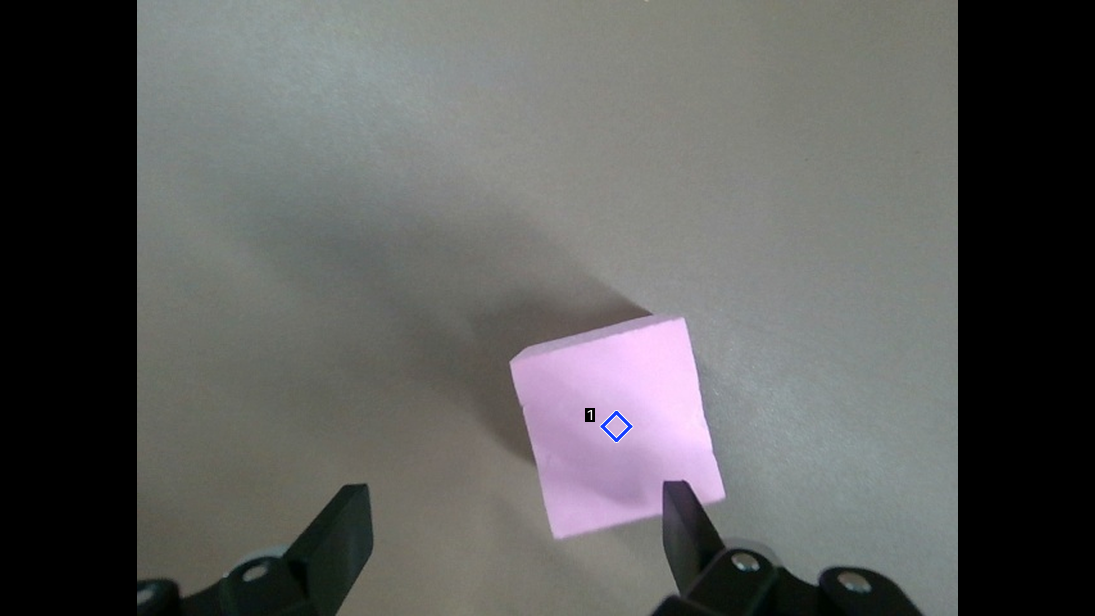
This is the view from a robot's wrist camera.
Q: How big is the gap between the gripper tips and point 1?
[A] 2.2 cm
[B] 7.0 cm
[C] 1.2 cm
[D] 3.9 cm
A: [D] 3.9 cm
